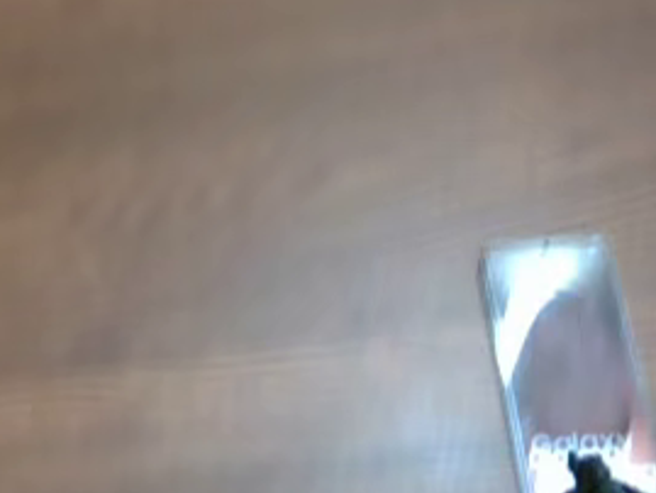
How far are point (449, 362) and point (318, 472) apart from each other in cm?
10.9

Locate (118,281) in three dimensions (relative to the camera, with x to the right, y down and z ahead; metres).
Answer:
(-0.147, 0.025, 0.541)

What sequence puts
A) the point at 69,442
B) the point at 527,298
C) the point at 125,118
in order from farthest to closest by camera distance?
the point at 125,118 → the point at 527,298 → the point at 69,442

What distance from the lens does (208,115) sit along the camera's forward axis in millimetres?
586

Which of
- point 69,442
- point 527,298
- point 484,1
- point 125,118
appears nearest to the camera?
point 69,442

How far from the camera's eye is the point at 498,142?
0.58m

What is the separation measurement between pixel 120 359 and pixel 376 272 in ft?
0.60

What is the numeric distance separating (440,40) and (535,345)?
0.23 metres

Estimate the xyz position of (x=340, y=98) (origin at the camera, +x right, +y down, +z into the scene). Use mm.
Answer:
(7, -109, 593)

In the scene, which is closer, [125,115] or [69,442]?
[69,442]

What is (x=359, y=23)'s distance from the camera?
2.019 feet

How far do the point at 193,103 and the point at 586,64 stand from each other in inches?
11.23

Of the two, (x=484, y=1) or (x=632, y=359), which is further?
(x=484, y=1)

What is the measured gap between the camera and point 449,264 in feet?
1.81

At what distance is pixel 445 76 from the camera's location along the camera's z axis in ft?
1.97

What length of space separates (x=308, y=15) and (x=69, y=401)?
34.0cm

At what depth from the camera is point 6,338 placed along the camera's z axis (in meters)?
0.52

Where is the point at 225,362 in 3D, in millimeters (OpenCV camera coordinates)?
(-69, 77, 524)

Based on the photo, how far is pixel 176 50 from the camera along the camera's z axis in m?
0.60

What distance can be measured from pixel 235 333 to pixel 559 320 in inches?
8.20

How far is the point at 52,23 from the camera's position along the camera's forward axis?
0.61m

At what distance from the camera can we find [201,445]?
50.5 cm

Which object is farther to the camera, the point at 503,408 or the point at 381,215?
the point at 381,215
